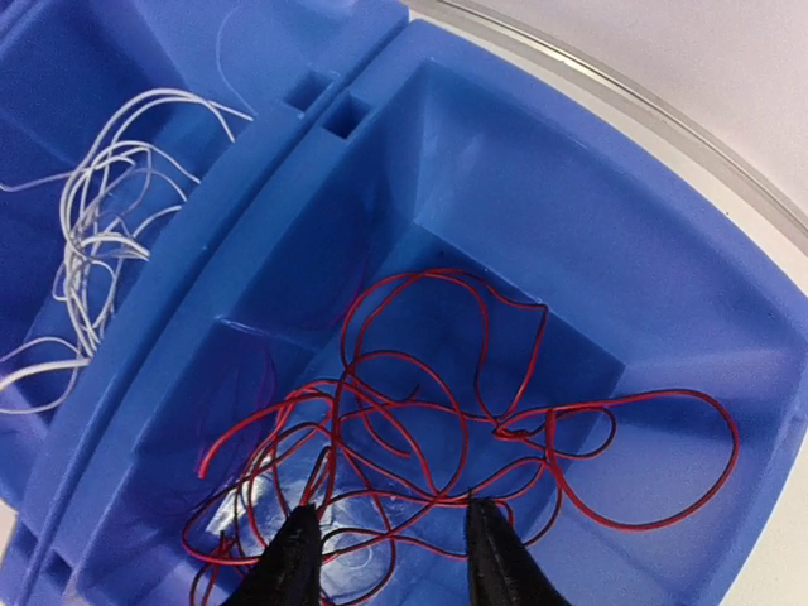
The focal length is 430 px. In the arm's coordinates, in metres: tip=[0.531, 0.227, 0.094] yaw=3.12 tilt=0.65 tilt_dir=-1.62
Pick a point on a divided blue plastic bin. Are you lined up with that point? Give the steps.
Divided blue plastic bin: pixel (447, 158)
Spot straight below the gripper: (388, 461)
Gap right in the picture ≈ 0.019 m
Gap up in the picture ≈ 0.102 m
Picture right, in the arm's axes = (cos(yaw), sin(yaw)) = (cos(3.12), sin(3.12)) = (-1.000, 0.022)
Picture up, in the arm's axes = (-sin(yaw), cos(yaw)) = (-0.022, -1.000)
Move = gap right · picture right + gap up · picture up = 0.019 · (-1.000, 0.022) + 0.102 · (-0.022, -1.000) = (-0.021, -0.102) m
Goal = tip + move = (0.531, 0.227) + (-0.021, -0.102) = (0.510, 0.125) m
Distance to move = √((-0.021)² + (-0.102)²) = 0.104 m
Lined up (within 0.02 m)? 0.104 ≥ 0.02, so no
